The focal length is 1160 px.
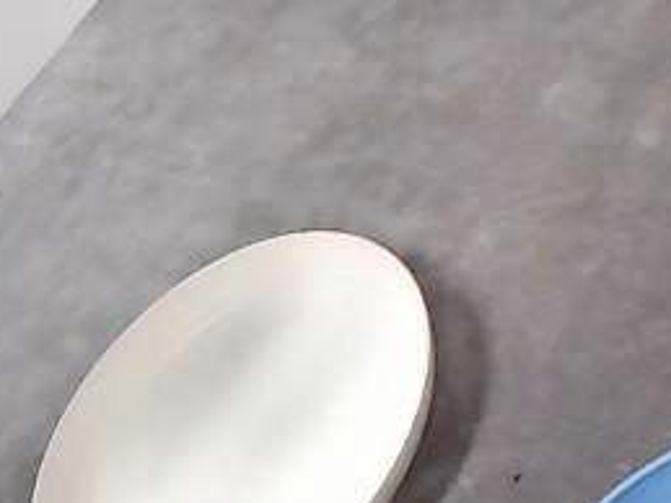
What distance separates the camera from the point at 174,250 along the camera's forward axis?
2.101ft

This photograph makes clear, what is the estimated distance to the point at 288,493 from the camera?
0.472m

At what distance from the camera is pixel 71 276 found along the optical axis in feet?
2.230

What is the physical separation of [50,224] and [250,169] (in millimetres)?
149

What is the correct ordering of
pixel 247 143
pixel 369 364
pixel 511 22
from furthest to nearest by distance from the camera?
1. pixel 247 143
2. pixel 511 22
3. pixel 369 364

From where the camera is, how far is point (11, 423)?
2.039 feet

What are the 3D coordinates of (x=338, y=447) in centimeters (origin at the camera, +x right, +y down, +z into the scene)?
(0.1, 7.9, 46.9)

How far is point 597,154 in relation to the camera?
1.666ft

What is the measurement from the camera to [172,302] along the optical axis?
579 mm

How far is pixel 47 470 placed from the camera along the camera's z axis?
53.3cm

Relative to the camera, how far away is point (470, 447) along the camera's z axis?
44.2 centimetres

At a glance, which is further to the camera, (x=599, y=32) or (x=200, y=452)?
(x=599, y=32)

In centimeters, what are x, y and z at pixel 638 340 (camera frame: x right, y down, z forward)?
(11.4, 3.3, 42.9)

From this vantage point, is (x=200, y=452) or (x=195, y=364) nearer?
(x=200, y=452)

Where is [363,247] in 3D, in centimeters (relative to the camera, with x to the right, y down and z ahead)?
(1.2, -0.2, 51.4)

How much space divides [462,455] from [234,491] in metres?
0.109

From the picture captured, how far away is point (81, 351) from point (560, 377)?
29.0cm

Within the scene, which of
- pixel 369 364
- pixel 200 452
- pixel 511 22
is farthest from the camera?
pixel 511 22

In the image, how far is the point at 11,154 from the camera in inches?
32.03

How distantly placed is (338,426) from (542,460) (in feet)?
0.313

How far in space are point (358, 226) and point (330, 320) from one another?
63mm

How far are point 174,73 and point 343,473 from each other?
37.5cm
